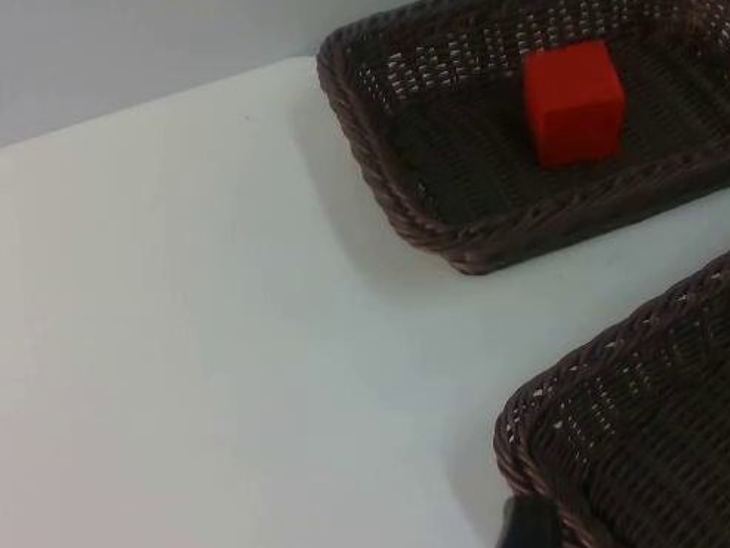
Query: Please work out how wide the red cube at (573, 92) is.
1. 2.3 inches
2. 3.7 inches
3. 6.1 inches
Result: 1
